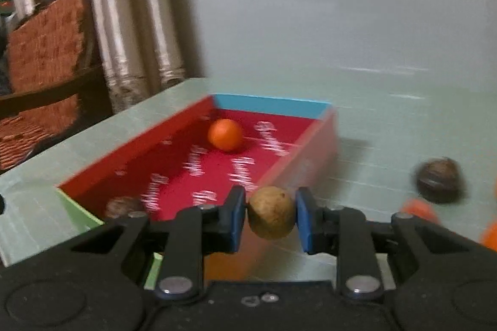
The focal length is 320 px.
Set the gripper width for the tiny orange fruit at 225,134: how wide is it? In centimetres, please. -> 4.2
Given the dark brown fruit at 438,178 and the round tan-brown fruit at 272,207, return the one closer to the camera. -> round tan-brown fruit
At what distance from the camera does the tiny orange fruit at 225,134 appear? In centimetres, please. -> 35.5
